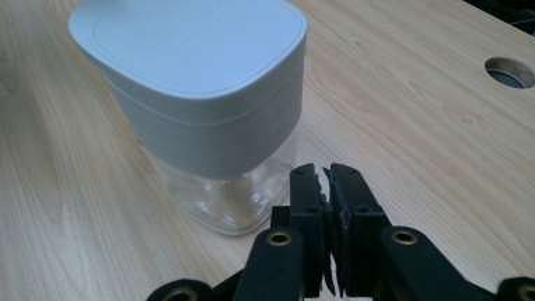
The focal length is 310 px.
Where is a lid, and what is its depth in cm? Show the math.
Position in the image: (192, 48)
Endpoints: (84, 49), (293, 49)
Apparent span = 293 - 84 = 209 px
Actual span ~ 7.6 cm
Depth = focal length * actual span / apparent span = 310 * 7.6 / 209 = 11.3 cm
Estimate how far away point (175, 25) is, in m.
0.12
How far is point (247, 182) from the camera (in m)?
0.21
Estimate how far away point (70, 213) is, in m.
0.19
